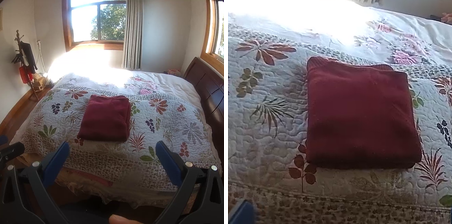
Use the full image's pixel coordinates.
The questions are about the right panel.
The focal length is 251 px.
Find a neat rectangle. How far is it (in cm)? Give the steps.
Location: (361, 116)
Edge pixels: (307, 112), (413, 113)
Span in pixels = √((413 - 307)² + (113 - 112)²) = 106 px
Physical span ≈ 23.2 cm
Distance = focal length × physical span / span in pixels = 251 × 23.2 / 106 = 54.9 cm
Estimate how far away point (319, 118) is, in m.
0.511
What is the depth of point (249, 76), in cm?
59.3
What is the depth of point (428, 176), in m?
0.551
